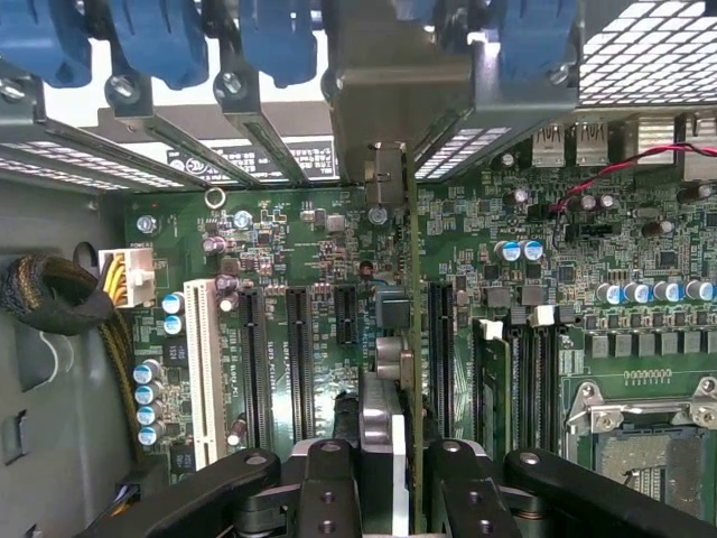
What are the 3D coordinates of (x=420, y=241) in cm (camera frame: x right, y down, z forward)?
(2.7, -1.4, 19.2)

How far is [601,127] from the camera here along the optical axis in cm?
17.4

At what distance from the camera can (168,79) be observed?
75mm

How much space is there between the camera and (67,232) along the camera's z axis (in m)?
0.163

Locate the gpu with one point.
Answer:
(410, 336)

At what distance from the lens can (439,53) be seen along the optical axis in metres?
0.080

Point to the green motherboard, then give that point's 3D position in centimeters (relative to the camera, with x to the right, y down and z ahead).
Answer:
[627,269], at (12.0, -0.2, 19.5)

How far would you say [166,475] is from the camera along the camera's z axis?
19.2 cm

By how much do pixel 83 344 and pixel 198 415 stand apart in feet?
0.174

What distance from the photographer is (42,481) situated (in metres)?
0.146

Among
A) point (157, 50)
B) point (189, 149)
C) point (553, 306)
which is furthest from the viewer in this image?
point (553, 306)

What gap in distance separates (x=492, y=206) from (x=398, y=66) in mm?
123

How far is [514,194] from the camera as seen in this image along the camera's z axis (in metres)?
0.180

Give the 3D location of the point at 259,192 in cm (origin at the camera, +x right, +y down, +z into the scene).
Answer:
(-4.2, -3.5, 19.0)

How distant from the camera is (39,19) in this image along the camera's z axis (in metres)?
0.068

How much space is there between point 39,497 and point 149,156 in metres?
0.119

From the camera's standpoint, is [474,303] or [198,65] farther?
[474,303]

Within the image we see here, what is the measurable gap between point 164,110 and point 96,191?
10.5 centimetres

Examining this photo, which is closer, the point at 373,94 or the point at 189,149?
the point at 373,94
